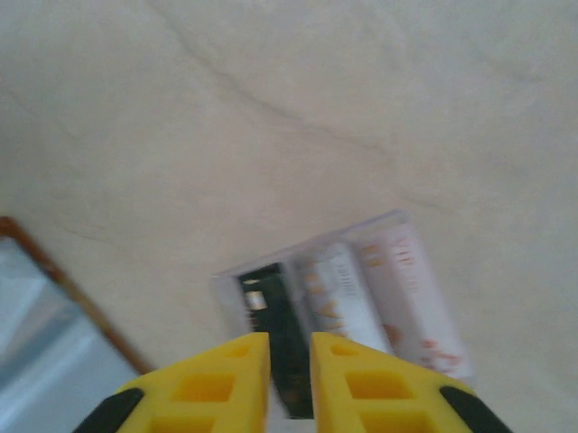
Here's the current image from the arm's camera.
- nearer to lens (the spot at pixel column 73, row 309 / the spot at pixel column 308, row 74): spot at pixel column 73, row 309
- viewer distance to the holder at column 54, row 346 (centimetres): 21.7
- camera-nearest of the spot at pixel column 90, row 91 and the spot at pixel column 337, row 382: spot at pixel column 337, row 382
- farther from viewpoint the spot at pixel column 89, row 328 vs the spot at pixel column 549, row 157: spot at pixel column 549, row 157
- dist the spot at pixel column 90, row 91 to the holder at column 54, row 346 (centimetres): 17.4
- the spot at pixel column 101, row 334 depth value (centimetres): 22.3
- range the spot at pixel column 308, row 74 to the spot at pixel column 73, row 309 (centimetres): 23.0
